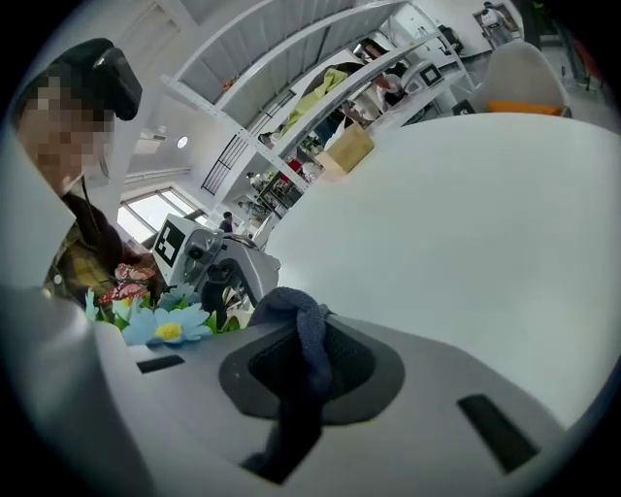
Prompt: Quick one: depth of point column 428, row 268? In m, please.
Response: 0.102 m

Prompt: Distance of point column 204, row 129 relative to point column 428, row 268? In m, please.
Response: 8.259 m

Prompt: In the actual world, point column 187, row 252 is how far from point column 415, row 294? In m, please.
Response: 0.246 m

Prompt: I'm wondering how far point column 332, row 142 is from point column 306, row 199. In m, please.
Response: 0.273 m

Prompt: Find out if point column 442, row 280 is farther than 0.2 m from the camera
Answer yes or no.
Response: No

Prompt: What's the range from the camera to point column 306, row 199? In m, please.
Response: 0.591 m

Prompt: i need the depth for point column 187, row 252
In m, please.
Response: 0.149 m

Prompt: Compute the depth of point column 204, row 129 in camera coordinates. In m, please.
Response: 4.474 m

